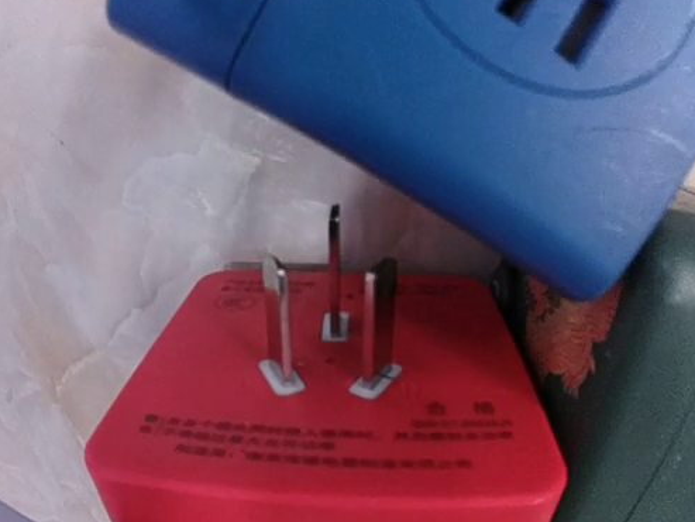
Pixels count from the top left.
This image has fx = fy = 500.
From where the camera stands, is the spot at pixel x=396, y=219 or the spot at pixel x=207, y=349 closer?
spot at pixel x=207, y=349
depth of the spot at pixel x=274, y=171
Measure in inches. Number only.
4.1
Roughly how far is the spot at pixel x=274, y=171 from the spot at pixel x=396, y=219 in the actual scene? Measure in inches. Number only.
1.1
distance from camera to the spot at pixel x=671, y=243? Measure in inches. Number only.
1.9
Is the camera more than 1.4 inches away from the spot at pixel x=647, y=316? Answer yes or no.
Yes
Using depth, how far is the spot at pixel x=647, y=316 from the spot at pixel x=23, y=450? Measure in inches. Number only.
7.3
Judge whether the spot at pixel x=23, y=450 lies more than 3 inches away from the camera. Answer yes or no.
Yes
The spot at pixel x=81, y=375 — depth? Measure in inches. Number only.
5.0
